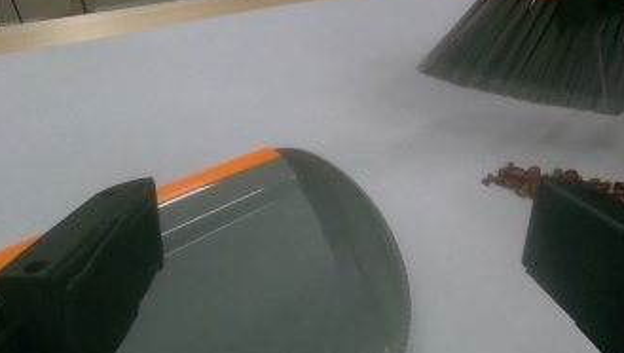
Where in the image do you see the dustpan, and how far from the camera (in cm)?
[279,262], 19.5 cm

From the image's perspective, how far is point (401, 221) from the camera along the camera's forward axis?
227 mm

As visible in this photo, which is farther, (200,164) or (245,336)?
(200,164)

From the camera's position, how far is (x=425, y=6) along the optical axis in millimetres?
482

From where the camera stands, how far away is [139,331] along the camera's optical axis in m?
0.162

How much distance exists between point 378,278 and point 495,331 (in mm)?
56

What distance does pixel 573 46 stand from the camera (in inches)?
9.67

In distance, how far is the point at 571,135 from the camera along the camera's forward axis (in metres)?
0.314

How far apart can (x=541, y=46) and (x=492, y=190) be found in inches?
3.56

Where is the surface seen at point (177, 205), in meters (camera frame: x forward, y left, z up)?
(0.207, 0.068, -0.015)

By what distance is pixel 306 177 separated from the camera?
0.748ft

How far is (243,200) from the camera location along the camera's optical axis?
0.716 feet

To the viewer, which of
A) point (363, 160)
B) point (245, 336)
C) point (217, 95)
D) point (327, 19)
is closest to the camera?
point (245, 336)

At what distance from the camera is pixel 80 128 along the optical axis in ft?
0.814

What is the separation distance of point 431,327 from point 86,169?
0.195m

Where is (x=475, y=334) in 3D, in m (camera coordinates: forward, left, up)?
(0.183, -0.072, -0.070)

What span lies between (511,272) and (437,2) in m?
0.386

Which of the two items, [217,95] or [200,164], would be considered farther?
[217,95]
